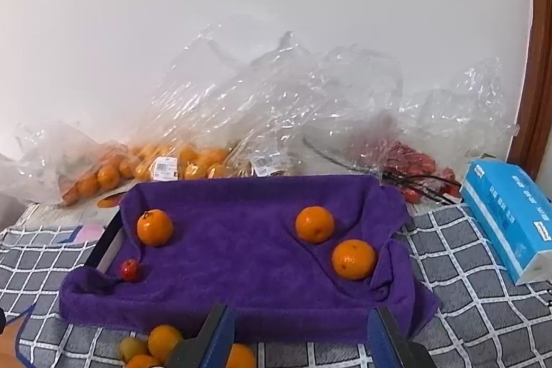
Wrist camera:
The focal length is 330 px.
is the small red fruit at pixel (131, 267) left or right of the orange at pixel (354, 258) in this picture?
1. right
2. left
2

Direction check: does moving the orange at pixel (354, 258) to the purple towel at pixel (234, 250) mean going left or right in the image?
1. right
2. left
2

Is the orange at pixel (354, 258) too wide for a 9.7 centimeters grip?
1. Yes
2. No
2

